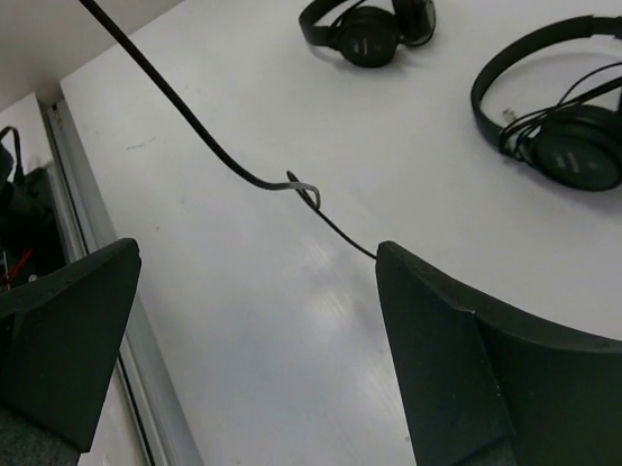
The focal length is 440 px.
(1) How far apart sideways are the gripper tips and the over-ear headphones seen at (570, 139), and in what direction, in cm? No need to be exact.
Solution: Right by 22 cm.
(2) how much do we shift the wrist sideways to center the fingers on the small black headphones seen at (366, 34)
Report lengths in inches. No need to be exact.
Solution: Right by 4 in.
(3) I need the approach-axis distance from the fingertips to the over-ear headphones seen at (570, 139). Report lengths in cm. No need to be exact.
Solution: 15 cm.
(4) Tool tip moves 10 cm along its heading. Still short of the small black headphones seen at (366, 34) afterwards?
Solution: Yes.
